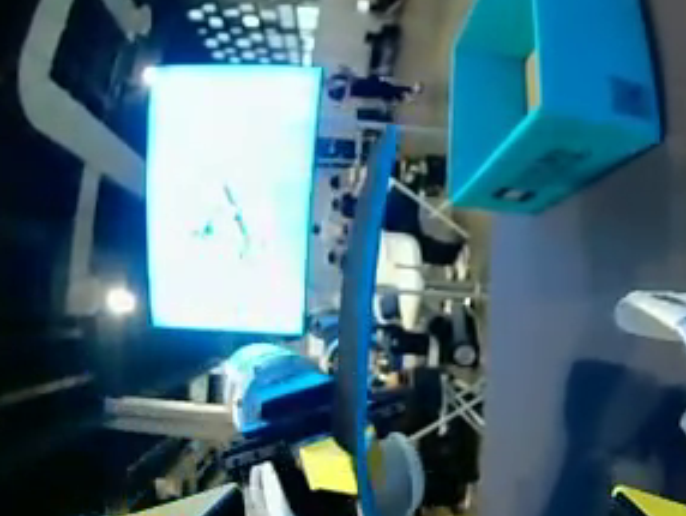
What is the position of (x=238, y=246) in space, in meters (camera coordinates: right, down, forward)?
(-0.395, -0.049, 1.884)

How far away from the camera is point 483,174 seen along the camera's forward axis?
2.014 ft

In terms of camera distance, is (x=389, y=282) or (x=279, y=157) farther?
(x=389, y=282)

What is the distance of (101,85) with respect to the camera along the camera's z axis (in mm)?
5032

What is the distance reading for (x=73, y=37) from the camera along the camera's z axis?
14.518ft

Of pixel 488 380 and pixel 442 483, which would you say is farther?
pixel 442 483

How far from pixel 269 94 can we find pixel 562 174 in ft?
4.34

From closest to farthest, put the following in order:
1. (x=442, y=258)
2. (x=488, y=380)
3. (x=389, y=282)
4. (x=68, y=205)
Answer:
1. (x=488, y=380)
2. (x=389, y=282)
3. (x=442, y=258)
4. (x=68, y=205)

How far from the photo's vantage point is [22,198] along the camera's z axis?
4154mm

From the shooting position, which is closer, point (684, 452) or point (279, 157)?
point (684, 452)

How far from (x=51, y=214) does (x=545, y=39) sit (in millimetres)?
5238

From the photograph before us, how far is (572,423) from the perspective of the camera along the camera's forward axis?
58.2 centimetres

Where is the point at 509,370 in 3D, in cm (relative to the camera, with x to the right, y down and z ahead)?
(28.9, 19.6, 83.0)

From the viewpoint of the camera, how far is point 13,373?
4052mm

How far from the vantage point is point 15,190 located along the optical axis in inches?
159.31

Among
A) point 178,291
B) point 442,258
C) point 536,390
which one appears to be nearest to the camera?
point 536,390

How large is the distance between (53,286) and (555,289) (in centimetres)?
520.6

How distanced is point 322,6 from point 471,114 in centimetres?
567.8

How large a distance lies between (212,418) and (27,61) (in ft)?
14.40

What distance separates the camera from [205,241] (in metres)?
1.87

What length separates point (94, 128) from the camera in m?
5.06

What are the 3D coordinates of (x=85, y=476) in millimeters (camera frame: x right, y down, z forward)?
(-3085, 2365, 4905)

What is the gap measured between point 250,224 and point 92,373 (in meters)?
4.46
